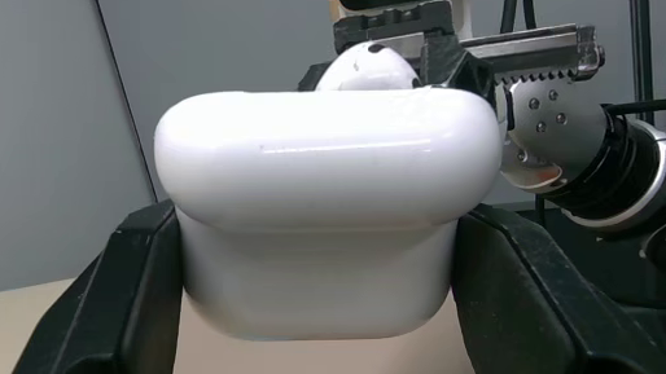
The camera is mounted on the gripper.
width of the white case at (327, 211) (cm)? 4.6
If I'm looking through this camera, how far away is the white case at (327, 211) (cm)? 7.3
